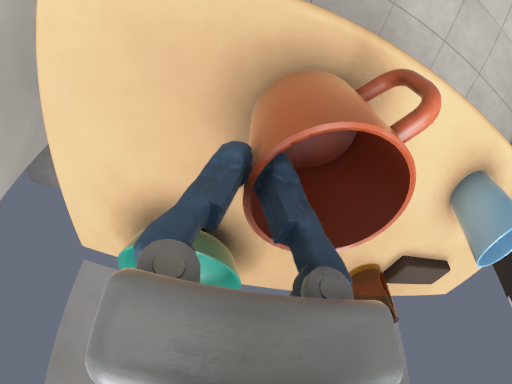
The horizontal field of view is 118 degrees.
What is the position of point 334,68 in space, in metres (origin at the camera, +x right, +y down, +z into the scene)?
(0.053, -0.084, 0.148)

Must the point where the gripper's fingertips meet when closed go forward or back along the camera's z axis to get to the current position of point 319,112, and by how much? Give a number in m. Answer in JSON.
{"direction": "back", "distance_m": 0.027}

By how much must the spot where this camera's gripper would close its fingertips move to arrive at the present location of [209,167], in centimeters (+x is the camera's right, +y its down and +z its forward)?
(-1.7, 0.4, -2.3)

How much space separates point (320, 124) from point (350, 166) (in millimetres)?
99

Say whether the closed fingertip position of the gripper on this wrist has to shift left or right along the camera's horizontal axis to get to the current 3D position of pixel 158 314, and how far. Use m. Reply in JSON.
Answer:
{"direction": "left", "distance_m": 0.016}

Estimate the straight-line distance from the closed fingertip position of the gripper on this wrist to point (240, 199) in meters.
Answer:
0.115

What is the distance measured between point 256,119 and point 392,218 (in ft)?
0.313

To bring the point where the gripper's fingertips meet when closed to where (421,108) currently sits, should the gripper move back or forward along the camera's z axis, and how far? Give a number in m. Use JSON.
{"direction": "back", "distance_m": 0.030}

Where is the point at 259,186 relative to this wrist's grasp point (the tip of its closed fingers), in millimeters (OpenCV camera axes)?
(3, 12, -6)

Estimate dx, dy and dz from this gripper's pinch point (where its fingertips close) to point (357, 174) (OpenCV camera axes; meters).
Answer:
(0.074, 0.002, 0.043)

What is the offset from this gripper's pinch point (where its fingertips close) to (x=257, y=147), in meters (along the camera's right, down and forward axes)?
(0.002, -0.006, -0.012)

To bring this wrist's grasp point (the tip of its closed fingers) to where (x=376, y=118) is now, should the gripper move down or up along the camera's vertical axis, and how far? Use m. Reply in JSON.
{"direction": "up", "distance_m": 0.018}

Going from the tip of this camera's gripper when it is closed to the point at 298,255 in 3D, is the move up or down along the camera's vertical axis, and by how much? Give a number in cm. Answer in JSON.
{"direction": "down", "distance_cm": 3.8}

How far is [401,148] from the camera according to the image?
0.091m

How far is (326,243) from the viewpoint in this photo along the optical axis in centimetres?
8.9

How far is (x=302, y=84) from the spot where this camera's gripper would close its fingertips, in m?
0.052

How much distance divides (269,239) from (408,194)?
0.258ft

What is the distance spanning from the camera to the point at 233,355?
38 mm

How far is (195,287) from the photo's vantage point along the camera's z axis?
47 mm

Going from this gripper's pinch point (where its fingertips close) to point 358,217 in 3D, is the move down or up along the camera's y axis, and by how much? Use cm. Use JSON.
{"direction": "down", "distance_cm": 3.0}
